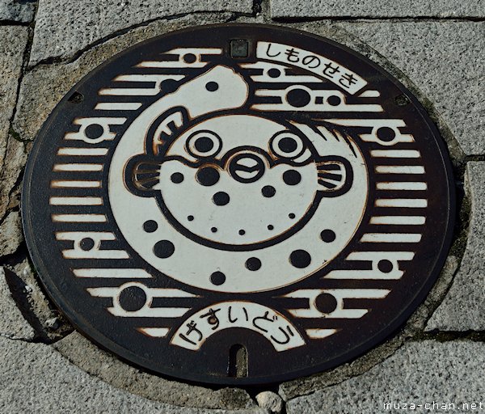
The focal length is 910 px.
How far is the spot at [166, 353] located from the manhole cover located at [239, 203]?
~0.25 meters
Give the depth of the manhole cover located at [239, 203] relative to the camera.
~1.37 meters
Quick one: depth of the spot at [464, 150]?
~1.44 meters
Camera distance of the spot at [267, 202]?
~1.37 meters
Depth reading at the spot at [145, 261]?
~1.32 meters
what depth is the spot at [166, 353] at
~1.27 meters
